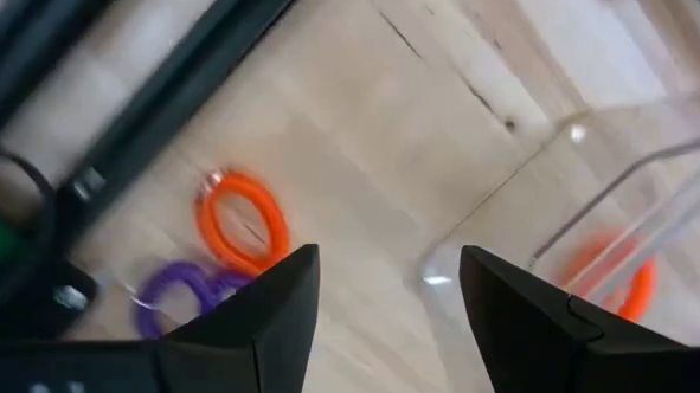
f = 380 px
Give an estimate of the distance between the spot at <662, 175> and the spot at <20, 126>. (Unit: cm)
Around 33.2 cm.
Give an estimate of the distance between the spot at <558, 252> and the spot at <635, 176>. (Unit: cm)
Around 6.1 cm.
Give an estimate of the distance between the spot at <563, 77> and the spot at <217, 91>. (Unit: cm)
Around 17.5 cm.
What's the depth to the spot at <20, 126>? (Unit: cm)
Its depth is about 17.7 cm.
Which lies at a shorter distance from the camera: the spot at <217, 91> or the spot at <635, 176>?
The spot at <217, 91>, I think.
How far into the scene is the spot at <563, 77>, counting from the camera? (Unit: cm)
It's 19.5 cm away.
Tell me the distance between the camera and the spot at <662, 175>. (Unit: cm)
It's about 21.3 cm away.
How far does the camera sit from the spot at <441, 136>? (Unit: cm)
The spot at <441, 136> sits about 19.7 cm away.
